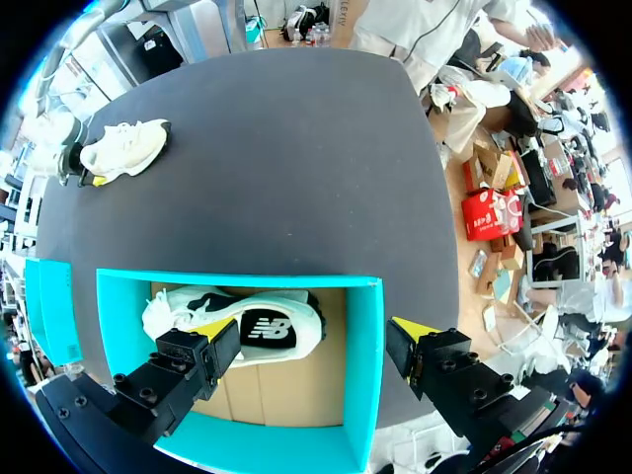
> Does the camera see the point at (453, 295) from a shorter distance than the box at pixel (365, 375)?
No
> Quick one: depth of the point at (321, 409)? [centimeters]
28.6 cm or so.
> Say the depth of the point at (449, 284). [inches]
The depth is 13.4 in.
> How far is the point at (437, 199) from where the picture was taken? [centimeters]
Maybe 36.4 cm.
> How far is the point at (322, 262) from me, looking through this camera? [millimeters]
I'd estimate 331 mm.
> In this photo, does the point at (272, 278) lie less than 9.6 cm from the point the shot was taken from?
No
